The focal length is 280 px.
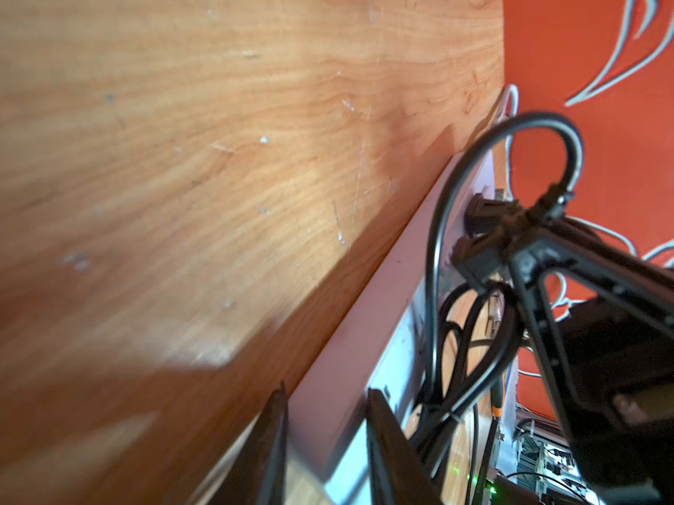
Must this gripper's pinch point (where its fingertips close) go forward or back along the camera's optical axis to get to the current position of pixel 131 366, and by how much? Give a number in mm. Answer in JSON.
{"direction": "back", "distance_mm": 31}

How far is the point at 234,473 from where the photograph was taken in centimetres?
6.3

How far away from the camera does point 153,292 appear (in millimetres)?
68

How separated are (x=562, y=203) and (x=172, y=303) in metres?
0.14

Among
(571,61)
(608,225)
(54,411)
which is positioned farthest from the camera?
(608,225)

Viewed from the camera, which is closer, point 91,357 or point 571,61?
point 91,357

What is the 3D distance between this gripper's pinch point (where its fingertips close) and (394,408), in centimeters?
3.1

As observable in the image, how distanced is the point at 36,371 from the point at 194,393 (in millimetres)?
35

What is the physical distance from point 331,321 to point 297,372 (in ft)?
0.08

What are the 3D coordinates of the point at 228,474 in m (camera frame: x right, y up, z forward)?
(-0.024, -0.046, 0.063)

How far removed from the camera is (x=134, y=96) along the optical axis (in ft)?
0.20

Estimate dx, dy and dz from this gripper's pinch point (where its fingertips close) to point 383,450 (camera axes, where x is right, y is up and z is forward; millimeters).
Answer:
(15, 3, -27)

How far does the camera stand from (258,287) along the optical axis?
9.2 cm

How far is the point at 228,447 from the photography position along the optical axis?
8.8 cm

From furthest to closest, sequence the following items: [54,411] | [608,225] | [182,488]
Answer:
[608,225], [182,488], [54,411]

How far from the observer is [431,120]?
0.19 meters

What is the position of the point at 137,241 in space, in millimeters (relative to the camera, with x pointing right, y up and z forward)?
(-47, 2, 64)

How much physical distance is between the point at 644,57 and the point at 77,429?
57.5 centimetres

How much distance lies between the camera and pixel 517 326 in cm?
13.7

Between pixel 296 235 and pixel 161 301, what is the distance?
0.158 ft

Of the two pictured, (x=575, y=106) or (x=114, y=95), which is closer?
(x=114, y=95)

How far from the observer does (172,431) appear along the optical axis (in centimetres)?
7.5

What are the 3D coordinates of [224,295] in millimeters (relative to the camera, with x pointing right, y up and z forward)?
(-33, -12, 83)

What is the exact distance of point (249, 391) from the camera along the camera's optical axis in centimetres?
9.3

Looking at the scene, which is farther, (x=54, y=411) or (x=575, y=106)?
(x=575, y=106)

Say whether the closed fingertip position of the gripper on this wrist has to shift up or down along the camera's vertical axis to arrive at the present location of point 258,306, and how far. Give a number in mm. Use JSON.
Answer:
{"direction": "up", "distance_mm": 31}

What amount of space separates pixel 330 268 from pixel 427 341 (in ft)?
0.17
